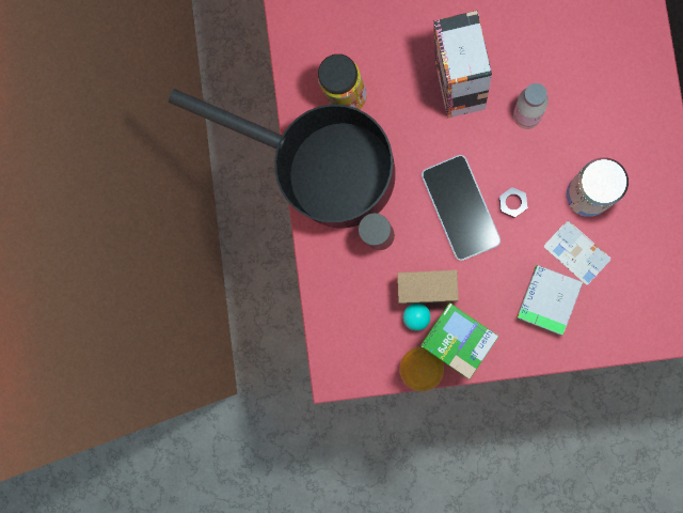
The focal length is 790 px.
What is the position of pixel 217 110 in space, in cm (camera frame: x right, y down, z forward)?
(-17.7, -20.7, 113.6)

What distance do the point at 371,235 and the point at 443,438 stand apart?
2.701 feet

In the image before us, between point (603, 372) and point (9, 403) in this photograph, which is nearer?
point (9, 403)

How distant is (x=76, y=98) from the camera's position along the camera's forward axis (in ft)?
3.988

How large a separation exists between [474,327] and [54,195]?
0.597m

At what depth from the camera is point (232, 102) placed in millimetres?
1913

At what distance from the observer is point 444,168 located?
1191mm

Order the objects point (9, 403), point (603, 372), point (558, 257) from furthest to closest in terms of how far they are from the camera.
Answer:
1. point (603, 372)
2. point (558, 257)
3. point (9, 403)

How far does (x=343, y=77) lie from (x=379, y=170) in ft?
0.543

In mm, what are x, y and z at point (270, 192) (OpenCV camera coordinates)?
(-168, -150, 1884)

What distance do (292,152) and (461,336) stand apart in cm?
40.9

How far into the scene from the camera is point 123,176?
53.38 inches

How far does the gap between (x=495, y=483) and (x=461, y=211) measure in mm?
837

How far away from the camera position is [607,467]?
1735mm

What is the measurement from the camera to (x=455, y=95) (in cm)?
108.7

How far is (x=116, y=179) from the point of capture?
1.327 m

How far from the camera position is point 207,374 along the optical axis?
5.440 feet

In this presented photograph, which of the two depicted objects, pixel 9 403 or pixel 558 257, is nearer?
pixel 9 403

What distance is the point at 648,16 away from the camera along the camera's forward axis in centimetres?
117.5

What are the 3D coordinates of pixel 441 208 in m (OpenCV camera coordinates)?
(0.150, -0.072, 1.187)

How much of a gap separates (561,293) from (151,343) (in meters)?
0.695

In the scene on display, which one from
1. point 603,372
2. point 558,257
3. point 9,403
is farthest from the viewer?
point 603,372
